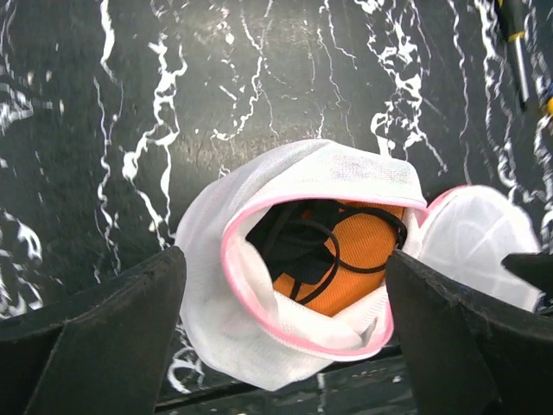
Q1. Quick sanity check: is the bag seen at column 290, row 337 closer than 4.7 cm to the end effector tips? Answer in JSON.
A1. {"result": false}

